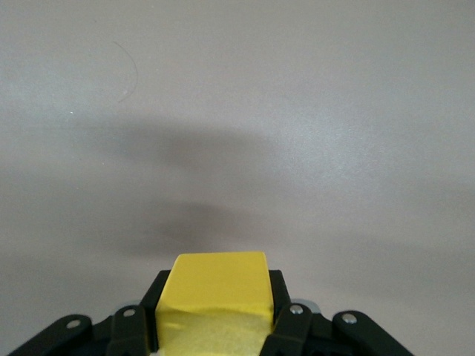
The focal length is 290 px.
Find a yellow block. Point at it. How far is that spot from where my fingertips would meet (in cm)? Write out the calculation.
Where the fingertips would meet: pixel (220, 283), depth ≈ 16.4 cm
Yellow block: pixel (215, 308), depth ≈ 11.7 cm
Ahead = object depth − fingertip depth = 11.7 − 16.4 = -4.7 cm
Right of the fingertips ≈ 0.1 cm
Down from the fingertips ≈ -0.7 cm
Total distance = √(ahead² + right² + down²) = √((-4.7)² + 0.1² + (-0.7)²) = 4.8 cm
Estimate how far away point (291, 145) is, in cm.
27.6
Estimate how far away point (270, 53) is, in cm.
26.7
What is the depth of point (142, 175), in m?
0.286
